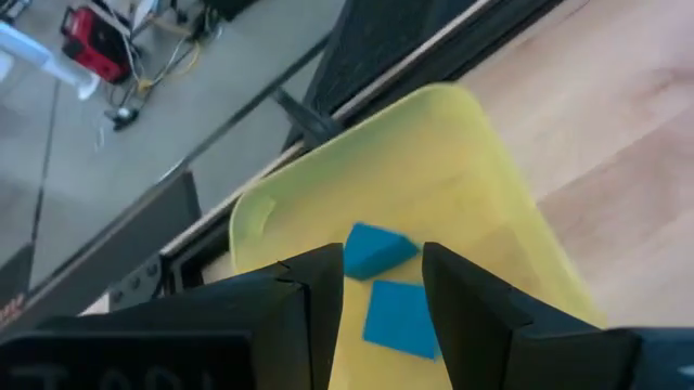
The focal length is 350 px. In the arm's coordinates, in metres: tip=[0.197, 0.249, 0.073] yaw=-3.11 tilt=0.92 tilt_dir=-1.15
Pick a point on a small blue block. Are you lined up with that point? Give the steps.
Small blue block: at (398, 328)
Going straight down, the gripper lands at: (447, 306)
Error right in the picture ≈ -0.019 m
Error up in the picture ≈ -0.011 m
Picture right, in the arm's axes = (cos(yaw), sin(yaw)) = (cos(-3.11), sin(-3.11)) = (-1.000, -0.032)
Picture up, in the arm's axes = (-sin(yaw), cos(yaw)) = (0.032, -1.000)
Move = error right · picture right + error up · picture up = -0.019 · (-1.000, -0.032) + (-0.011) · (0.032, -1.000) = (0.019, 0.012) m
Goal = tip + move = (0.197, 0.249) + (0.019, 0.012) = (0.216, 0.261) m
Distance to move = √(0.019² + 0.012²) = 0.022 m
Lined up (within 0.02 m)? 0.022 ≥ 0.02, so no
